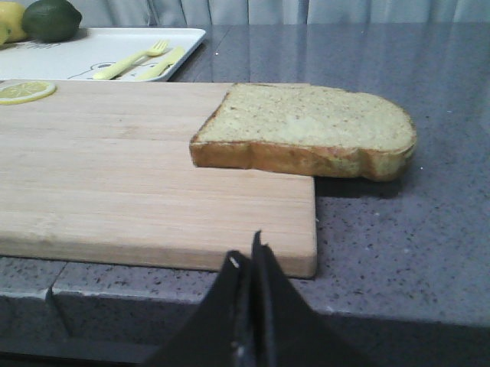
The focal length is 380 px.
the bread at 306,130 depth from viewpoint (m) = 0.253
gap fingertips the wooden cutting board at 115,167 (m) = 0.165
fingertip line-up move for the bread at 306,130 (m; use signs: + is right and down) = [0.039, -0.010]
